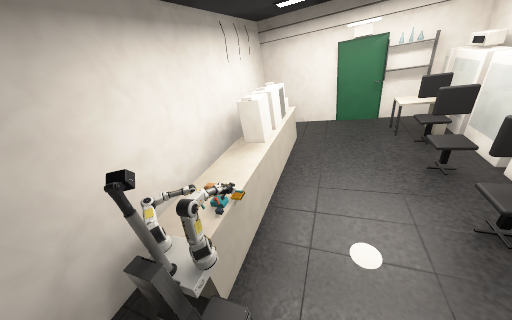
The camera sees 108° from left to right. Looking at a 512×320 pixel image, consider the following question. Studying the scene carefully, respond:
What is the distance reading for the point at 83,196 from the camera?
69.17 inches

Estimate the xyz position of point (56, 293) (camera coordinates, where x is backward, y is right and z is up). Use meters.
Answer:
(-1.602, -1.702, -1.139)

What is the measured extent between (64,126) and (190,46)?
6.945 feet

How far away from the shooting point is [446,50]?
428.6 centimetres

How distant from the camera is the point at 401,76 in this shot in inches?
188.91

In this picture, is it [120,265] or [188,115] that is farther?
[188,115]

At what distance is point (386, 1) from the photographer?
4.227 meters

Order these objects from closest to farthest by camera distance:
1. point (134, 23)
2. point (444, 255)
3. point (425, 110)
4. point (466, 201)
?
1. point (444, 255)
2. point (134, 23)
3. point (466, 201)
4. point (425, 110)

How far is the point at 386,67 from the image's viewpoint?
15.224 ft

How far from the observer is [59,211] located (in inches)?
63.24

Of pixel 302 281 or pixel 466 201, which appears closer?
pixel 302 281

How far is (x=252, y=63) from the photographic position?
16.856ft

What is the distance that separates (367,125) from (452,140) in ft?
7.859

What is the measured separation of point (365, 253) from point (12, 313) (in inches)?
123.22

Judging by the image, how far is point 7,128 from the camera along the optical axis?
1.341 metres

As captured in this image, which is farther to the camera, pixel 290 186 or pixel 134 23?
pixel 290 186

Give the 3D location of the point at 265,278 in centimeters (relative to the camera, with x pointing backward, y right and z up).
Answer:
(-208.9, 10.6, -131.8)

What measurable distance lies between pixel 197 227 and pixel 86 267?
5.562 ft

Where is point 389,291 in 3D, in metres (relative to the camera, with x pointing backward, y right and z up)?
(-1.784, 1.268, -1.249)

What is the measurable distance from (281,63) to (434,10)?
3.477m

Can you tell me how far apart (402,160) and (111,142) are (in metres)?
4.514

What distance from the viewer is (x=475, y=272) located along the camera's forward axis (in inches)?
70.62

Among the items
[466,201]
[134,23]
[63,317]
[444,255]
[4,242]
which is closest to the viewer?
[4,242]
